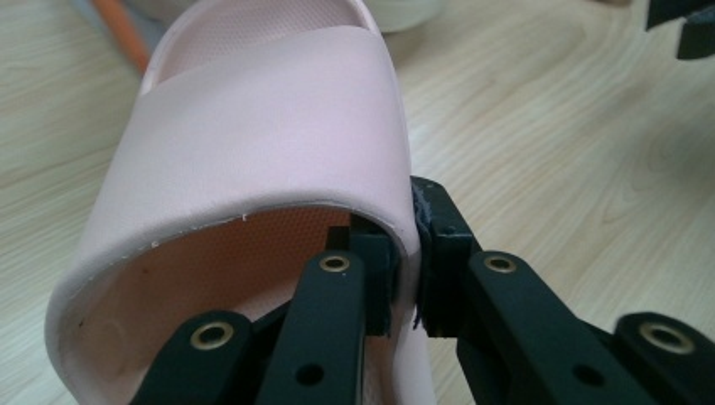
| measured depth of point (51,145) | 19.0 cm. |
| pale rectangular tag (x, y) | Not in this picture. |
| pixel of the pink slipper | (253,127) |
